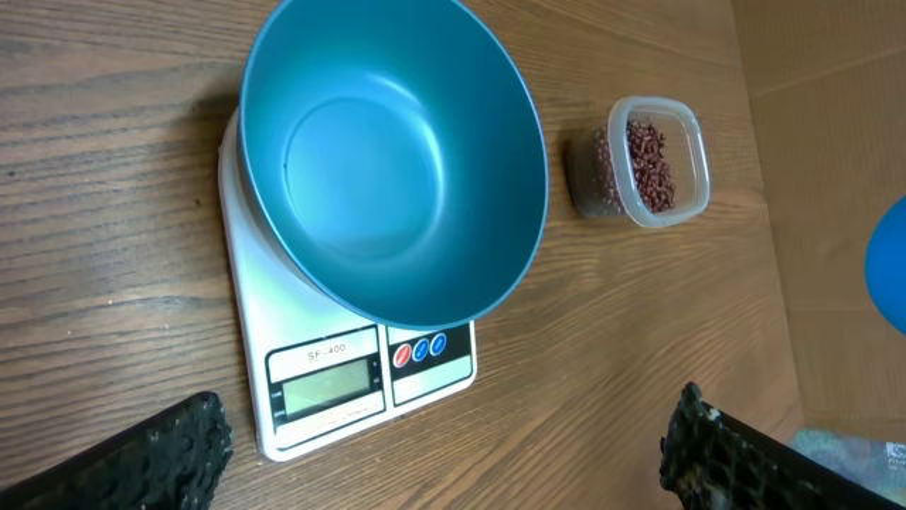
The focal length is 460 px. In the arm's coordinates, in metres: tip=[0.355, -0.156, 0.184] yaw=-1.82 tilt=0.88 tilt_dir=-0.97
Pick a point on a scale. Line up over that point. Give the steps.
Scale: pixel (347, 373)
Going straight down, the gripper lands at: (227, 362)
Error right in the picture ≈ 0.060 m
Error up in the picture ≈ -0.006 m
Picture right, in the arm's axes = (cos(yaw), sin(yaw)) = (cos(-1.82), sin(-1.82)) = (-0.247, -0.969)
Picture up, in the arm's axes = (-sin(yaw), cos(yaw)) = (0.969, -0.247)
Move = error right × picture right + error up × picture up = 0.060 × (-0.247, -0.969) + (-0.006) × (0.969, -0.247) = (-0.021, -0.057) m
New position = tip + move = (0.355, -0.156) + (-0.021, -0.057) = (0.334, -0.213) m
Distance to move = √((-0.021)² + (-0.057)²) = 0.061 m
Lined up before moving (within 0.02 m)? 0.061 ≥ 0.02, so no
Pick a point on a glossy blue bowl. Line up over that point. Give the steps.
Glossy blue bowl: pixel (391, 139)
Going straight down, the gripper lands at: (227, 362)
Error right in the picture ≈ 0.069 m
Error up in the picture ≈ 0.130 m
Picture right, in the arm's axes = (cos(yaw), sin(yaw)) = (cos(-1.82), sin(-1.82)) = (-0.247, -0.969)
Picture up, in the arm's axes = (-sin(yaw), cos(yaw)) = (0.969, -0.247)
Move = error right × picture right + error up × picture up = 0.069 × (-0.247, -0.969) + 0.130 × (0.969, -0.247) = (0.109, -0.099) m
New position = tip + move = (0.355, -0.156) + (0.109, -0.099) = (0.464, -0.255) m
Distance to move = √(0.109² + (-0.099)²) = 0.147 m
Lined up before moving (within 0.02 m)? 0.147 ≥ 0.02, so no
